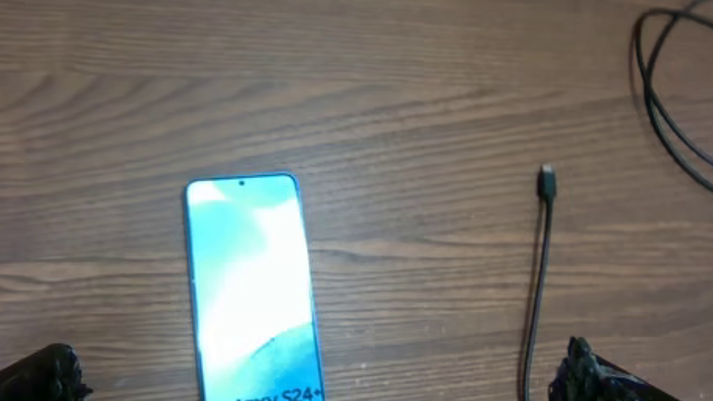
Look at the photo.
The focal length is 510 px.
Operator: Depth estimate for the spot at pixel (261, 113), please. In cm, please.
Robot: 36.0 cm.
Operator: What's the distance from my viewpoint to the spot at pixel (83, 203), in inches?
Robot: 12.2 in.
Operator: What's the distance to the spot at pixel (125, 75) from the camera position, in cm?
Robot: 33.5 cm.
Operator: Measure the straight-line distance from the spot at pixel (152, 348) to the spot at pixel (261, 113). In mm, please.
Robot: 173 mm.
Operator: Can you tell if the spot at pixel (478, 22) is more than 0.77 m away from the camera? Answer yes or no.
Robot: No.
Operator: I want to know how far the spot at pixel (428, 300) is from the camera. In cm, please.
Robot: 36.8 cm.
